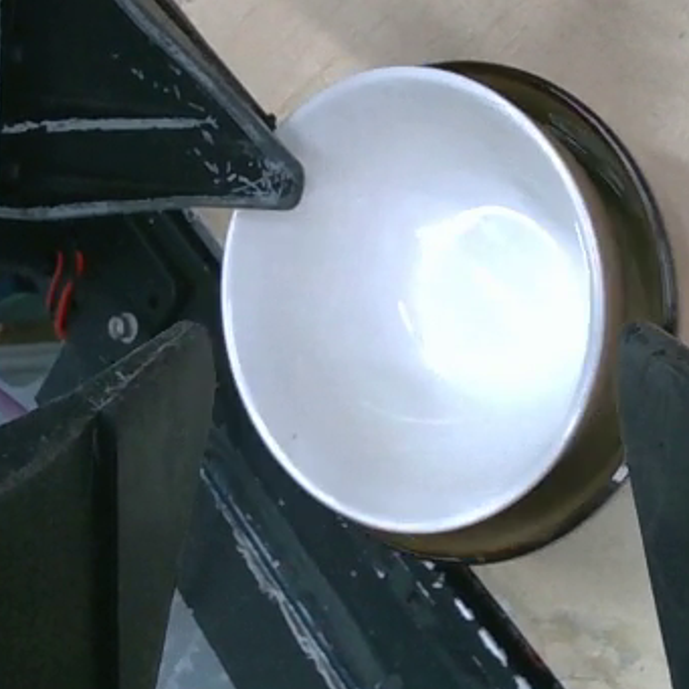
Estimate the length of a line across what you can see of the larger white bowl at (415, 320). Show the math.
Actual span ≈ 11.3 cm
Opposite edges: (415, 69), (415, 532)
Span in the image = 532 - 69 = 463 px
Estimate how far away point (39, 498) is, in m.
0.081
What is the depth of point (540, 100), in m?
0.219
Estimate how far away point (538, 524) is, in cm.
21.5
